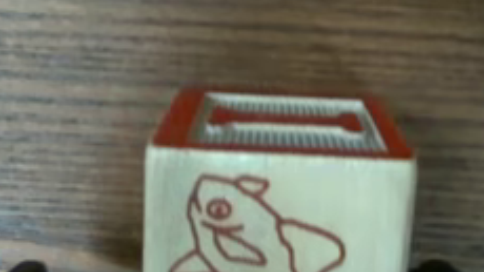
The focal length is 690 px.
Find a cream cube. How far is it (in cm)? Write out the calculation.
Position in the image: (276, 169)
Edges: (146, 242), (406, 256)
Size in the image = √((406 - 146)² + (256 - 242)²) = 260 px
Physical size ≈ 3.0 cm
Distance from the camera = focal length · physical size / size in the image = 690 · 3.0 / 260 = 8.0 cm
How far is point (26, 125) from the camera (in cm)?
10.6
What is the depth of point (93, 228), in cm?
10.9
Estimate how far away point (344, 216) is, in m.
0.08
